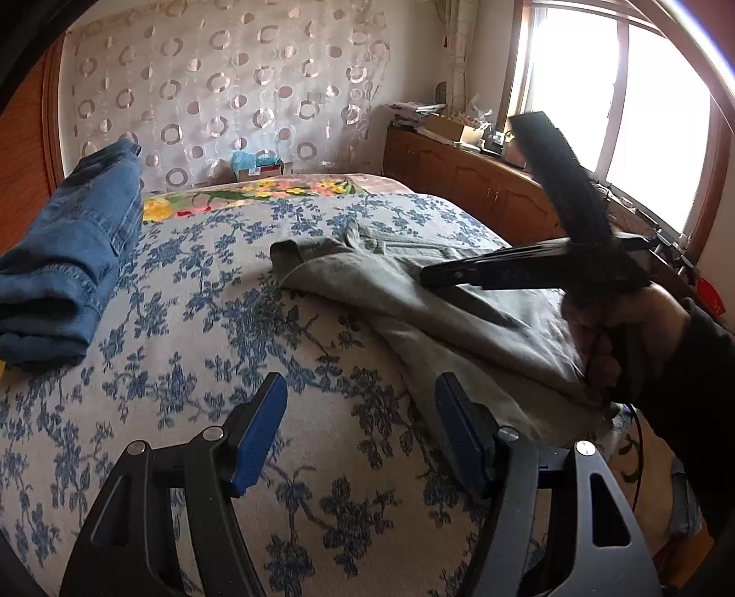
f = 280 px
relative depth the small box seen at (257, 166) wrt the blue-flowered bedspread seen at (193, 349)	1402 millimeters
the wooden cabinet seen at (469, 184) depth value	1418 millimeters
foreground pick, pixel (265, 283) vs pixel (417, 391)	Pixel (417, 391)
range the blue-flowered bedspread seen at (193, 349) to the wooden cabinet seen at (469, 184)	1623 millimeters
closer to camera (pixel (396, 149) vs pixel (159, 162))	Pixel (159, 162)
